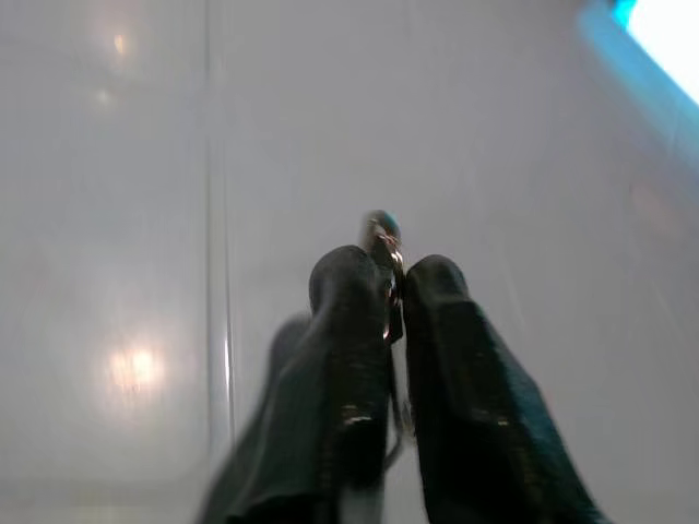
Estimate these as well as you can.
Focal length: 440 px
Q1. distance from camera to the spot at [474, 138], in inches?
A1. 9.2

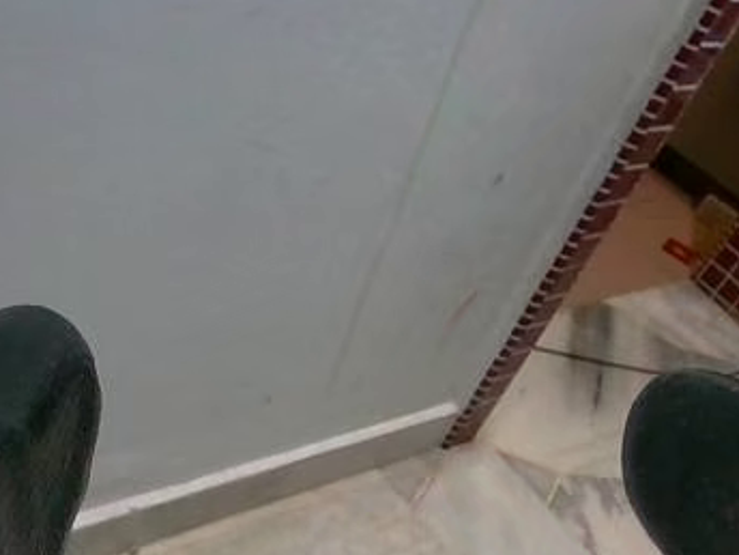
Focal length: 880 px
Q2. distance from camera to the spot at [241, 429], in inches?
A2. 37.9

